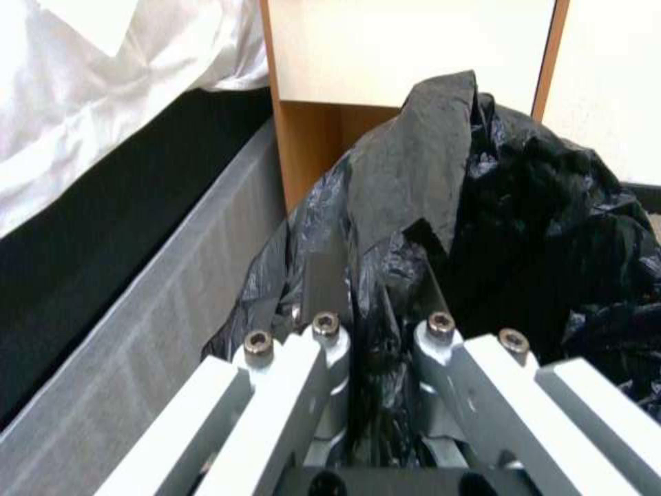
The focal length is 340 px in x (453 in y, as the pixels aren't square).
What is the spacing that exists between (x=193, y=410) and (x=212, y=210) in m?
0.484

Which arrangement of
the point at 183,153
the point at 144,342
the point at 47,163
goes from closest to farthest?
the point at 47,163, the point at 144,342, the point at 183,153

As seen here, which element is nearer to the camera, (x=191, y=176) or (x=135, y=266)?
(x=135, y=266)

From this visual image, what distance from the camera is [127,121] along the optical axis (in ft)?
1.119

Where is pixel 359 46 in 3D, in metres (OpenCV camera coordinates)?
(0.039, -0.202, 0.450)

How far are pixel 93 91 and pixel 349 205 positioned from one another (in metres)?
0.299

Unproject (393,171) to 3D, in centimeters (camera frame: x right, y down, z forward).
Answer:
(2.5, -2.2, 13.2)

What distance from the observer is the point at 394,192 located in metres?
0.125

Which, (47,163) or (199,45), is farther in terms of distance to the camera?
(199,45)

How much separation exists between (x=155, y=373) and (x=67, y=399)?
10.3 centimetres

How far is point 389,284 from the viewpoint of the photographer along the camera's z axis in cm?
10.6

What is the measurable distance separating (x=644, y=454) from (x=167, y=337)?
0.474 meters

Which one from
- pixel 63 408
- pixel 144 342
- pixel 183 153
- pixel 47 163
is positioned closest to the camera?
pixel 47 163

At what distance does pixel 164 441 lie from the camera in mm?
65

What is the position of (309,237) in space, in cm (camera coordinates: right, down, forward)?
(-0.8, -0.3, 13.4)

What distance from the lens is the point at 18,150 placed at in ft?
0.826

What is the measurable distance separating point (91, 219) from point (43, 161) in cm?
9.8

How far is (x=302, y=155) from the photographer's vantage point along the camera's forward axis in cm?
64.4

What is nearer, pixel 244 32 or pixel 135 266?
pixel 135 266

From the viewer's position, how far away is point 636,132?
676 millimetres

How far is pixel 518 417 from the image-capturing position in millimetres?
66

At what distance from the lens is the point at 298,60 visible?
19.14 inches

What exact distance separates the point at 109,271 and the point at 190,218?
128 millimetres
